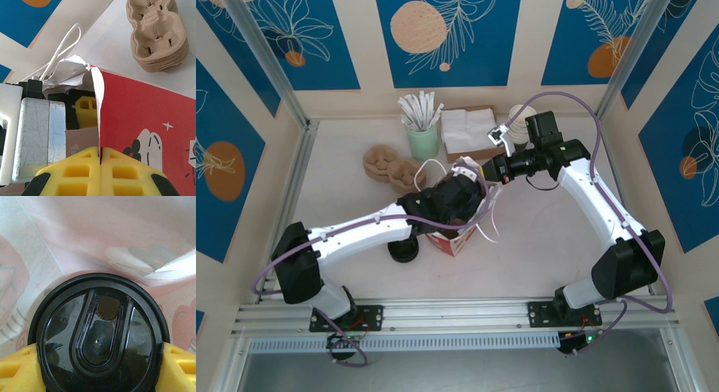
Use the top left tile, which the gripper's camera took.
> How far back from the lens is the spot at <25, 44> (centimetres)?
It's roughly 67 centimetres from the lens.
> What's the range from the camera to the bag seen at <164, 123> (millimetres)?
Its depth is about 148 millimetres.
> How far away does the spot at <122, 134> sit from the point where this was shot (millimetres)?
Its depth is about 117 millimetres.
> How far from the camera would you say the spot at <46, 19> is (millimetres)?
The camera is 648 millimetres from the spot at <46, 19>.
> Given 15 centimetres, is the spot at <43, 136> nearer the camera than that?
Yes
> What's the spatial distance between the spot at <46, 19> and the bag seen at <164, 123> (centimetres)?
That's roughly 66 centimetres.
